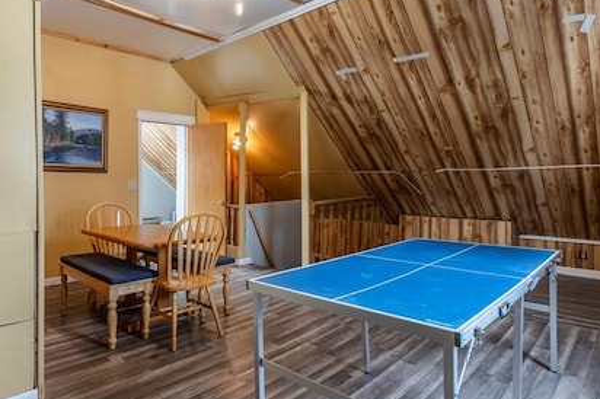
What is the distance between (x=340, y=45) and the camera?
13.5ft

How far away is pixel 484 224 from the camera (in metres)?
5.49

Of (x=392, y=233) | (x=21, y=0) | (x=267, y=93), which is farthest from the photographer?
(x=392, y=233)

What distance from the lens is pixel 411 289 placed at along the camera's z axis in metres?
1.86

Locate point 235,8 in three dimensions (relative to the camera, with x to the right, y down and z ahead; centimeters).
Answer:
(-64, -184, 377)

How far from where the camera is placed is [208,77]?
17.9ft

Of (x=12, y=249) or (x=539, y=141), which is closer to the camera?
(x=12, y=249)

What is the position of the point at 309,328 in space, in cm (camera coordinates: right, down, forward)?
(6, 107, 347)

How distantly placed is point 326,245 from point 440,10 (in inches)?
134

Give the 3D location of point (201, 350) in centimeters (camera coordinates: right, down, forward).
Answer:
(-74, 111, 297)

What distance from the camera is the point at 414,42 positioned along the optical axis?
371 centimetres

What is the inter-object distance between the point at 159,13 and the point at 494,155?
3.80 meters

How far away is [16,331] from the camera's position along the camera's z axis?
2083 mm

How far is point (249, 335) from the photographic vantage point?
3.26 m

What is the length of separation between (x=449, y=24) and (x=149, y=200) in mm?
6567

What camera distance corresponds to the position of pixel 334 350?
307 cm

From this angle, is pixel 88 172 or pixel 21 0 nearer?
pixel 21 0

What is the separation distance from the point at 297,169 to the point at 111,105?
9.88ft

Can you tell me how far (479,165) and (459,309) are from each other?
3633mm

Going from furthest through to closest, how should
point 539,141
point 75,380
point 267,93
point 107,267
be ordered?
point 267,93 → point 539,141 → point 107,267 → point 75,380

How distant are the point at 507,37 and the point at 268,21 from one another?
2.22 meters

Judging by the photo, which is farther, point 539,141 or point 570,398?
point 539,141

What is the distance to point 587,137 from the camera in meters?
3.98
